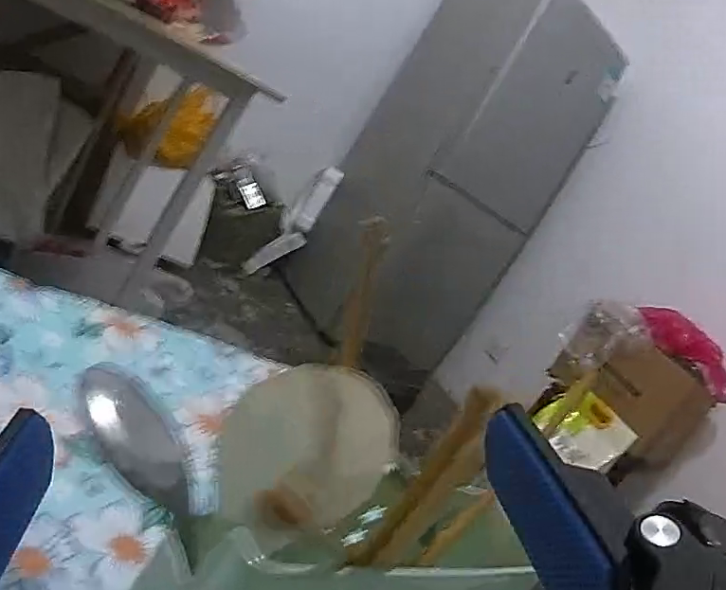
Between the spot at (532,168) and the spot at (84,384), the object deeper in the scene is the spot at (532,168).
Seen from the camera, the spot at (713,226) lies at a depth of 184.3 cm.
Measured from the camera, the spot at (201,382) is 44.9 cm away.
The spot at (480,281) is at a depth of 239.2 cm.
